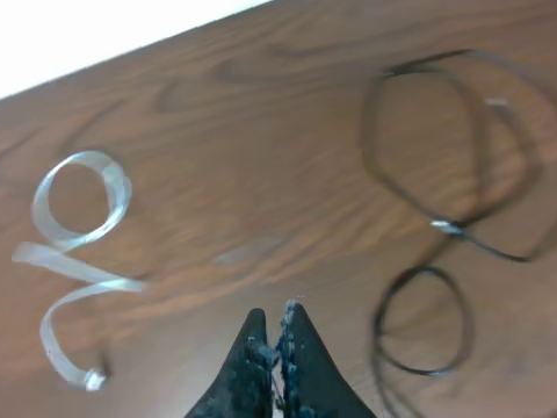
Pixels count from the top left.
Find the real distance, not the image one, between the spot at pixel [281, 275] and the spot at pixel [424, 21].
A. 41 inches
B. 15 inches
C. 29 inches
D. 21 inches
B
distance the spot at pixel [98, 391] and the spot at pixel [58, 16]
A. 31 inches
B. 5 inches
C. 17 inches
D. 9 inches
C
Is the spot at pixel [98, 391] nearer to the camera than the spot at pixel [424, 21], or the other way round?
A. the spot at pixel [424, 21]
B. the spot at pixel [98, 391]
B
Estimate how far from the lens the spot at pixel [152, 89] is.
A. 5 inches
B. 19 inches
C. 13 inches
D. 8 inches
B
